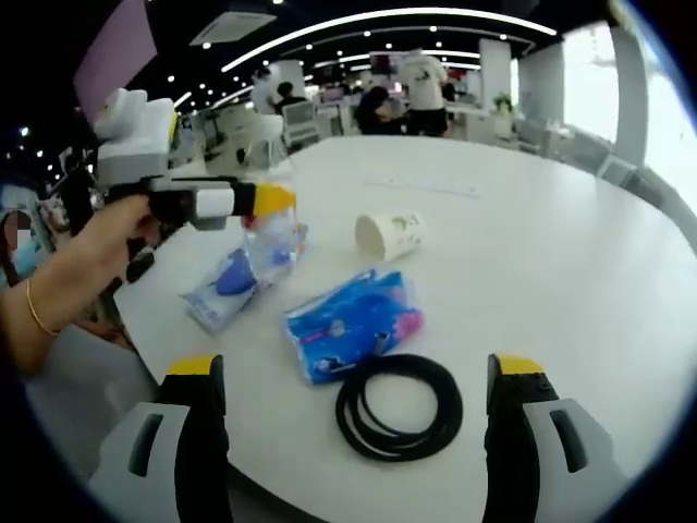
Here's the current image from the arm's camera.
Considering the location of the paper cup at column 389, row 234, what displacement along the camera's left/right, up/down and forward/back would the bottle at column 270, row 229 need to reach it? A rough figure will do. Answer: right: 0.12 meters, down: 0.00 meters and forward: 0.06 meters
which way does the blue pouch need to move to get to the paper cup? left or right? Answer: right
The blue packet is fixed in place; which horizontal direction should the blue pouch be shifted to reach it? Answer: right
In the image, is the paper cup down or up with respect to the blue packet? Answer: up
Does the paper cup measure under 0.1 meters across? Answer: yes
